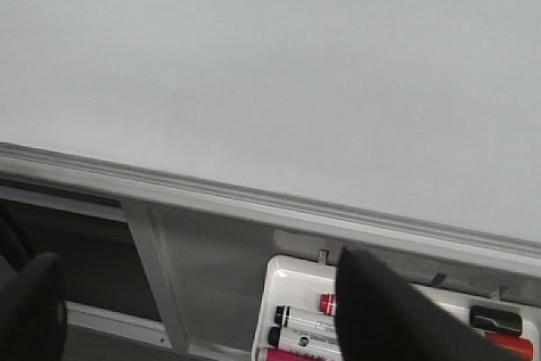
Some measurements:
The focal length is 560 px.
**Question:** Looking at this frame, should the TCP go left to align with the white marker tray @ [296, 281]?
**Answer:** no

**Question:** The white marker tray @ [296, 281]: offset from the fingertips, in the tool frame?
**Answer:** 7.4 cm right, then 17.5 cm down, then 25.2 cm forward

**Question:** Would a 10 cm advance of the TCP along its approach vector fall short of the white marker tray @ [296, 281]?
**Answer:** yes

